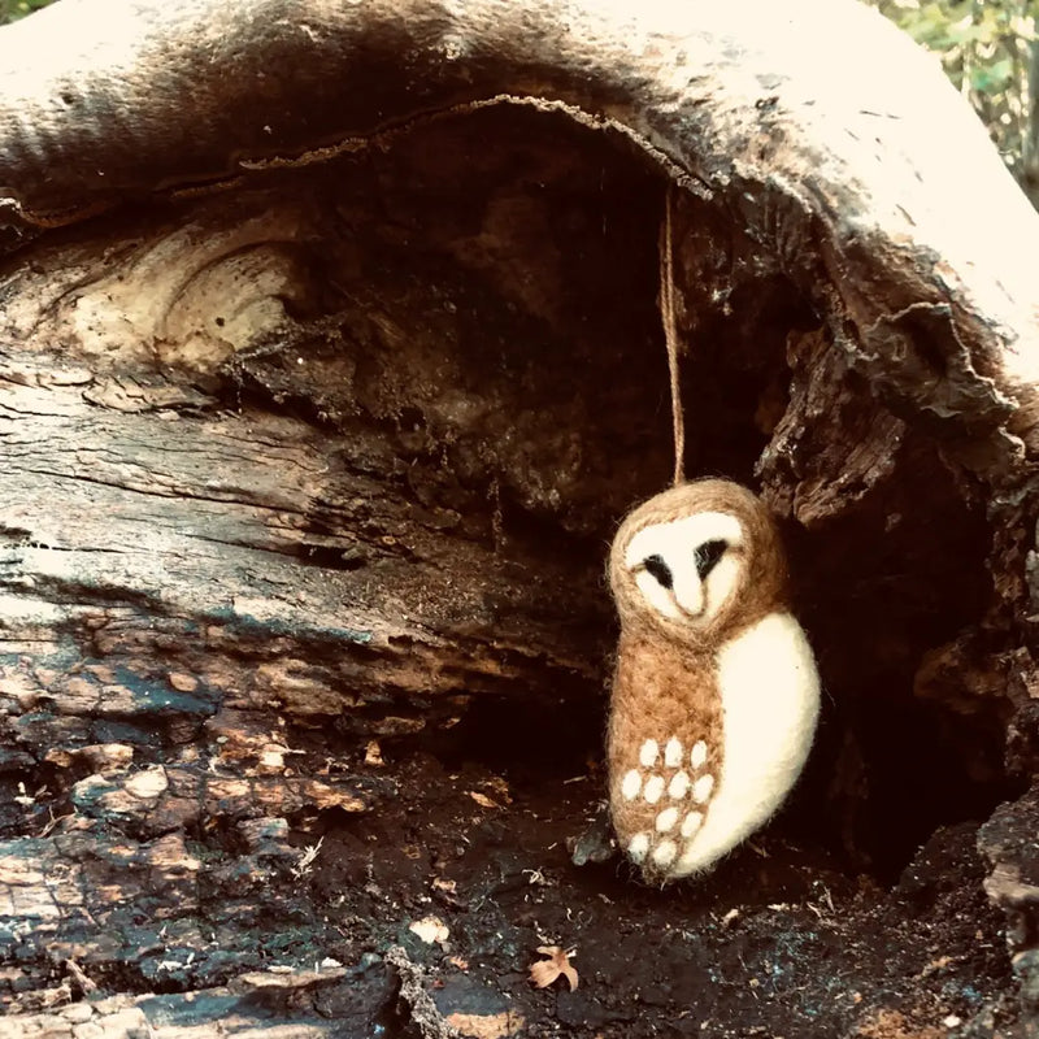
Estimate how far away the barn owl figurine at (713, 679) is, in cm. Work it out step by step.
Edges: (705, 478), (705, 872)
True size ≈ 10.2 cm
Apparent size = 872 − 478 = 394 px
Focal length ≈ 1290 px
Distance from the camera = focal length × true size ÷ apparent size = 1290 × 10.2 ÷ 394 = 33.4 cm
